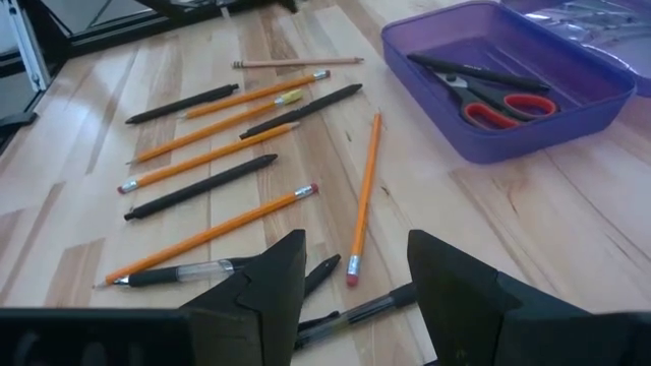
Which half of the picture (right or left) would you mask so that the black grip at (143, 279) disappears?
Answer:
Left
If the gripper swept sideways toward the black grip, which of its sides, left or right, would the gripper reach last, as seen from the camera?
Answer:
Left
